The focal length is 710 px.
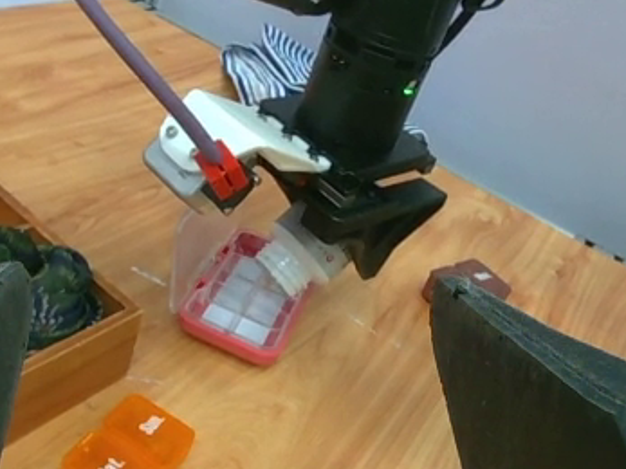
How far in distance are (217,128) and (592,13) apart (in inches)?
20.79

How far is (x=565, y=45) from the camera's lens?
2.405 ft

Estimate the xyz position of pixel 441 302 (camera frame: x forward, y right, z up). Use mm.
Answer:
(147, 25, -13)

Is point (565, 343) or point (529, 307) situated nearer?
point (565, 343)

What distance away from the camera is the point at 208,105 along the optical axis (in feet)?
1.089

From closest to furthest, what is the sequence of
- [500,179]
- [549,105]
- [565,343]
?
[565,343]
[549,105]
[500,179]

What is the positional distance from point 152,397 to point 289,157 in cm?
15.1

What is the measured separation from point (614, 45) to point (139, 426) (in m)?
0.601

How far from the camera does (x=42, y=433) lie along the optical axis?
33.6 cm

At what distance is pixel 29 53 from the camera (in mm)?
666

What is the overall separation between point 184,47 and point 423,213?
0.477 metres

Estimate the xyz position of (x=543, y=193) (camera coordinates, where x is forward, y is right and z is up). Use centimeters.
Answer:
(79.7, 24.8, 4.5)

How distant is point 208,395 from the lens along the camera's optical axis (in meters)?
0.392

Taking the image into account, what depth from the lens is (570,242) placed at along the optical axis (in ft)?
2.267

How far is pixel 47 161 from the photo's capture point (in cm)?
52.5

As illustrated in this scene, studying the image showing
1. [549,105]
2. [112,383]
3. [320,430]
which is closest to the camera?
[112,383]

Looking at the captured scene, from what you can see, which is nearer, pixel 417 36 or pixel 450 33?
pixel 417 36

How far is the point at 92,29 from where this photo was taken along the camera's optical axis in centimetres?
75.5

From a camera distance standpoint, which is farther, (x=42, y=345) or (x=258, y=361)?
(x=258, y=361)

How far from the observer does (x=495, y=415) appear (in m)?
0.117

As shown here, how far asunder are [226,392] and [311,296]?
0.116 meters

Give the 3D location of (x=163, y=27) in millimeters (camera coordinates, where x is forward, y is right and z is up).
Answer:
(824, -180, 249)

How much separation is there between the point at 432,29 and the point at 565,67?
0.456 m
